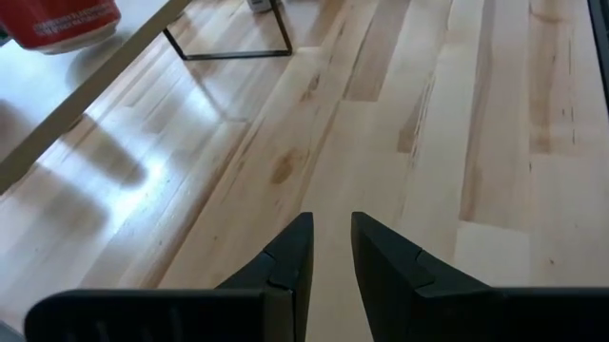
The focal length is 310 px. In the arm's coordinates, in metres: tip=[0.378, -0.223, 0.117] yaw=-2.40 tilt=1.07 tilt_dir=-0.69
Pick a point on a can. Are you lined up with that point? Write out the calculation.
Can: at (53, 27)
Where the gripper would land, going straight down: (369, 320)
Gap right in the picture: about -0.162 m
Gap up in the picture: about 0.140 m
Picture right, in the arm's axes = (cos(yaw), sin(yaw)) = (cos(-2.40), sin(-2.40)) = (-0.737, -0.675)
Picture up, in the arm's axes = (-sin(yaw), cos(yaw)) = (0.675, -0.737)
Move = gap right * picture right + gap up * picture up = -0.162 * (-0.737, -0.675) + 0.140 * (0.675, -0.737) = (0.214, 0.006) m
Target = tip + move = (0.378, -0.223) + (0.214, 0.006) = (0.592, -0.217) m
Length of the move = sqrt(0.214^2 + 0.006^2) = 0.214 m
Lined up (within 0.02 m)? 0.214 >= 0.02, so no
